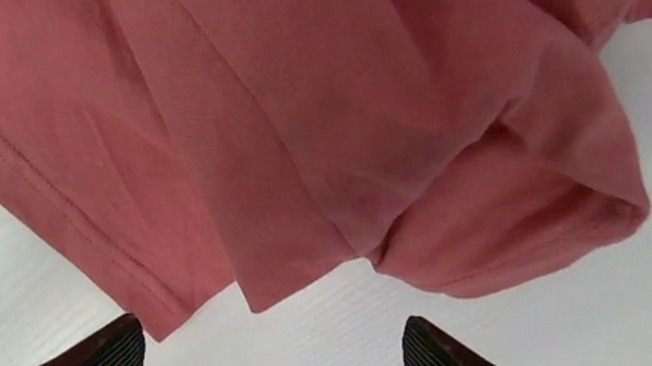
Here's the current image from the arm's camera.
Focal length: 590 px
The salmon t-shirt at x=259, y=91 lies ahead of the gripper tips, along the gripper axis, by 0.052m.
